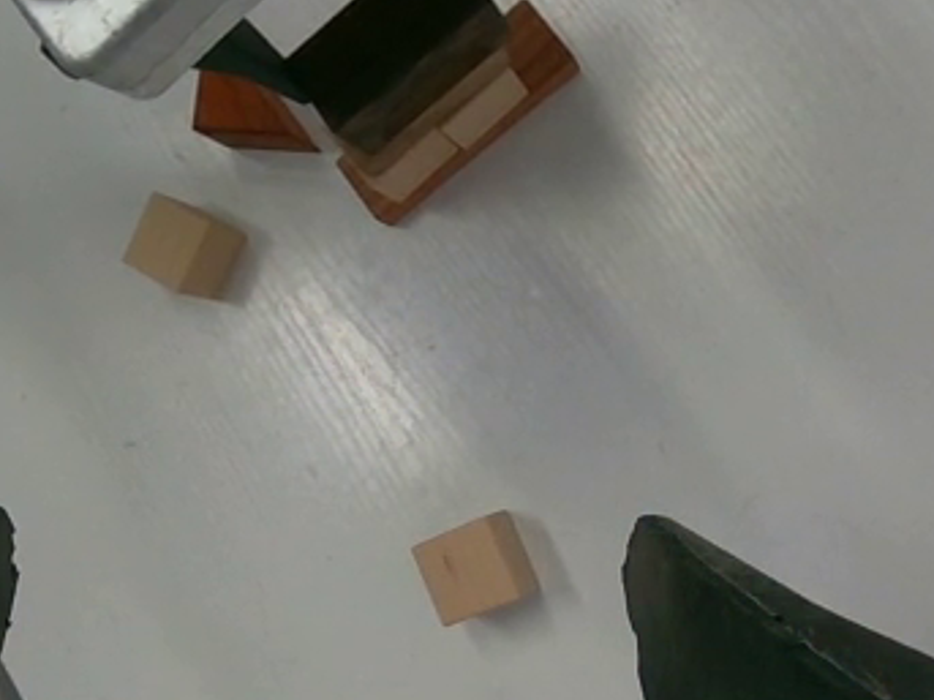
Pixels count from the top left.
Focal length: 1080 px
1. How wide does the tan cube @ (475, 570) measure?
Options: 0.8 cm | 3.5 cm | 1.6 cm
3.5 cm
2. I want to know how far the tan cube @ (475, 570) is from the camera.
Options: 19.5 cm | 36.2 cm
36.2 cm
